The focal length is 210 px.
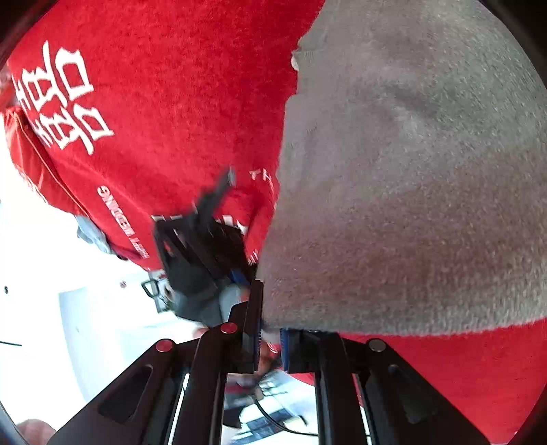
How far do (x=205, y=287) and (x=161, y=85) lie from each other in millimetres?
253

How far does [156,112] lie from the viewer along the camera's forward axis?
9.25 inches

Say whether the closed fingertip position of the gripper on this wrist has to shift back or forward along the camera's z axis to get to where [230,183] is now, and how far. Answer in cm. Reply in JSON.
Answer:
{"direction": "forward", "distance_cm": 3.8}

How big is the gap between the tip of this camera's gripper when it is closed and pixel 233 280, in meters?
0.074

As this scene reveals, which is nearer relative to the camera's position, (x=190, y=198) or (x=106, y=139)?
(x=106, y=139)

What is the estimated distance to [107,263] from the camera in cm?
239.7

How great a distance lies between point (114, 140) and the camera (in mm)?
276

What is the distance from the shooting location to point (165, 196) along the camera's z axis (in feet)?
1.467

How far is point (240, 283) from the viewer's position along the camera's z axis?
194mm

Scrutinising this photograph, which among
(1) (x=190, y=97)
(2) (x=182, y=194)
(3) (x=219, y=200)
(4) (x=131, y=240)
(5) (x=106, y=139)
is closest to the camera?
(3) (x=219, y=200)

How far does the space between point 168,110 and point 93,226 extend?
1.801 feet

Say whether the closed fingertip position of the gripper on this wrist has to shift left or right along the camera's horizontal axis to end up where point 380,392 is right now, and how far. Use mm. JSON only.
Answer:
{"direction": "right", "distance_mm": 32}

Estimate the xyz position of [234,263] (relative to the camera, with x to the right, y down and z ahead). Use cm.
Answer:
(-3.8, 3.3, 22.6)

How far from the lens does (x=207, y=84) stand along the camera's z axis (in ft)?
0.675

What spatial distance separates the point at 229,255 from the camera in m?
0.228

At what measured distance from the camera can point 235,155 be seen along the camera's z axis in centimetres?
34.1

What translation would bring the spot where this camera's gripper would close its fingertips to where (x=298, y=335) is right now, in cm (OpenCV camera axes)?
(1.0, 0.5, -5.2)

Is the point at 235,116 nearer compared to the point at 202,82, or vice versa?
the point at 202,82

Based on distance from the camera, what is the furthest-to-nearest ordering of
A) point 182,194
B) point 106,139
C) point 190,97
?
1. point 182,194
2. point 106,139
3. point 190,97

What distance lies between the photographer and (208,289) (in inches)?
7.55

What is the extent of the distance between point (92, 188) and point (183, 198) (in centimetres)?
26.0

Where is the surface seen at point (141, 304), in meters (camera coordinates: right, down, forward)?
(-1.866, 1.042, 2.520)

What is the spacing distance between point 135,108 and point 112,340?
11.795 ft

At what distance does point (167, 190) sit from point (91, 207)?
28.2 centimetres

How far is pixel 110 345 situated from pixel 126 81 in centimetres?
366.3

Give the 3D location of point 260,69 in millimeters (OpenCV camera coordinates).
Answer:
(-11, -198, 201)

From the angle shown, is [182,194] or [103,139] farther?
[182,194]
